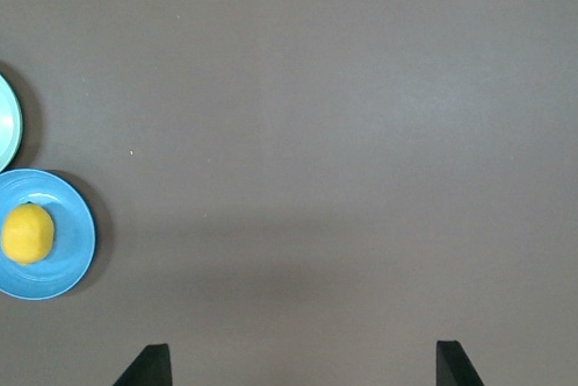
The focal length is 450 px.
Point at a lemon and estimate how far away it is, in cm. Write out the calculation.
Location: (27, 231)
Endpoints: (18, 263), (37, 205)
Apparent size = √((37 − 18)² + (263 − 205)²) = 61 px
True size ≈ 8.7 cm
Depth = focal length × true size ÷ apparent size = 450 × 8.7 ÷ 61 = 64.2 cm
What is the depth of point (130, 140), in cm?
67.1
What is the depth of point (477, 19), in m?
0.631
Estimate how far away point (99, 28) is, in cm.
65.8
